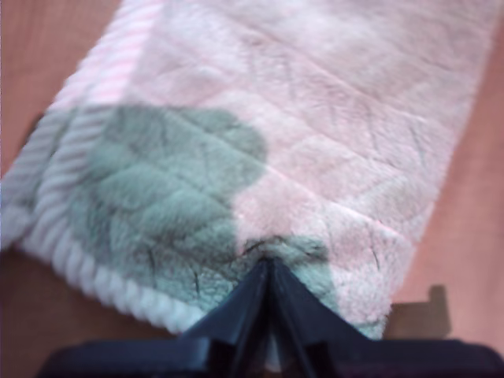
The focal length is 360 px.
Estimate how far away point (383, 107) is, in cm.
13.9
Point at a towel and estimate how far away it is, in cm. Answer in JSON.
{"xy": [224, 134], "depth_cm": 13.6}
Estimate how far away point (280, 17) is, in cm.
14.1
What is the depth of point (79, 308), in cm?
12.8
